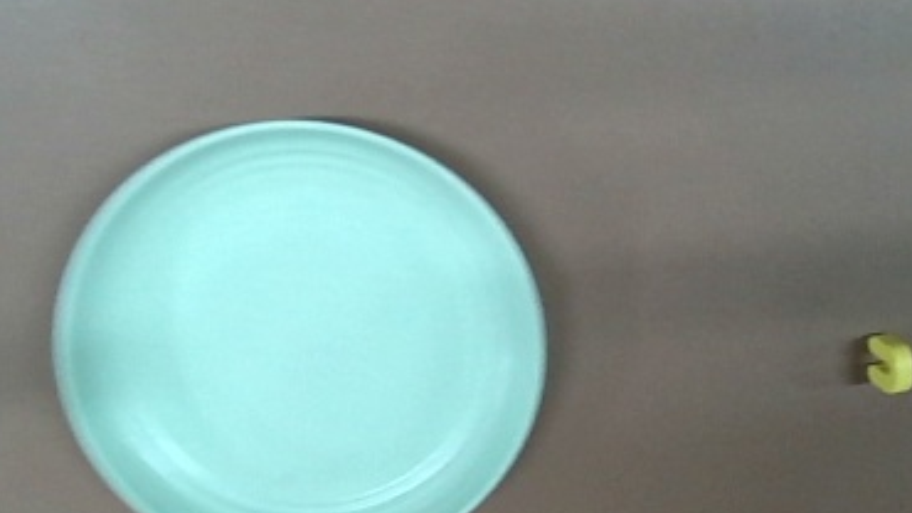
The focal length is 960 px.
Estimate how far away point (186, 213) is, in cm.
39.2
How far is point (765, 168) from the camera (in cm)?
40.6
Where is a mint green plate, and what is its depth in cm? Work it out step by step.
Pixel: (304, 339)
Endpoints: (55, 345), (543, 345)
Apparent span = 543 - 55 = 488 px
Actual span: about 19.9 cm
Depth = focal length * actual span / apparent span = 960 * 19.9 / 488 = 39.1 cm
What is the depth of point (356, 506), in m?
0.442
